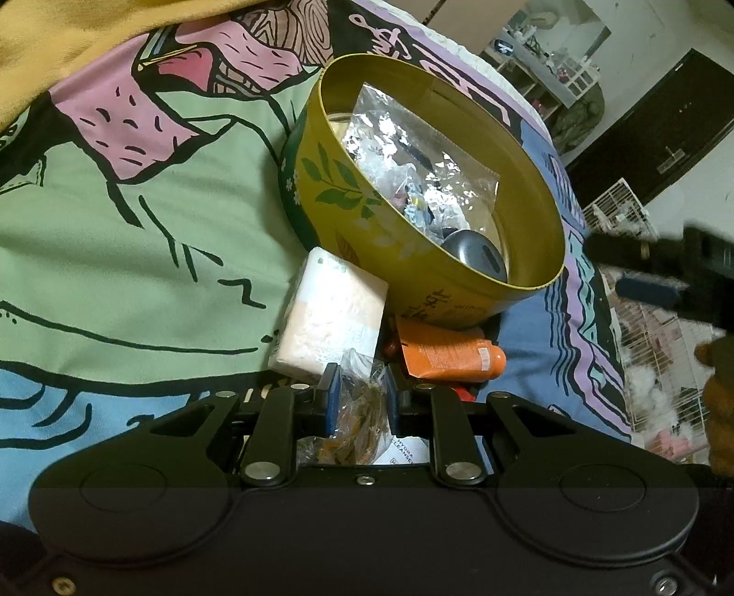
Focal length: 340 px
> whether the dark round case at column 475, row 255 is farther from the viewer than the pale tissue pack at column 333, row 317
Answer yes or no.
yes
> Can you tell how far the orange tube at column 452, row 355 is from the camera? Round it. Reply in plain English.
Roughly 24 centimetres from the viewpoint.
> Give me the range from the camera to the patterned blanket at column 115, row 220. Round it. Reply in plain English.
Close to 16 centimetres.
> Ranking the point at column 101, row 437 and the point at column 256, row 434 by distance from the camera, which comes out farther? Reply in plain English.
Looks like the point at column 101, row 437.
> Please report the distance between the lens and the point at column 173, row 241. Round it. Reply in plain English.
It's 17 centimetres away.
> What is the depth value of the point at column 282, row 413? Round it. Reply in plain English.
Roughly 8 centimetres from the viewpoint.
